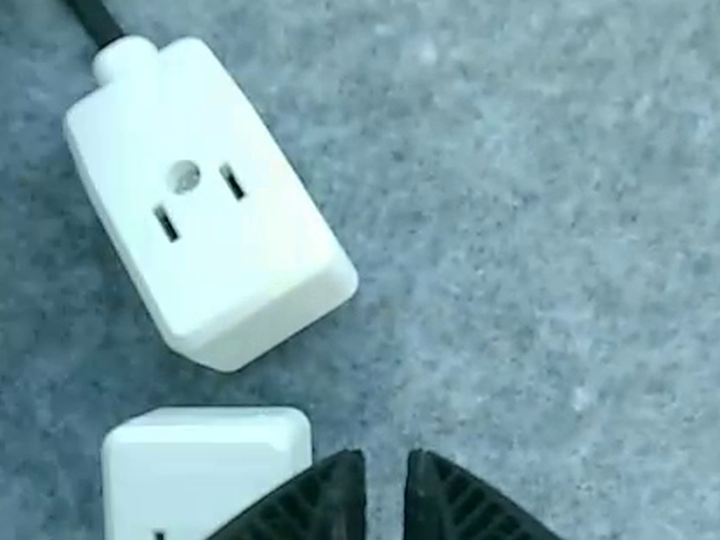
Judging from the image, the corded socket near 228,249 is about 2 in long.
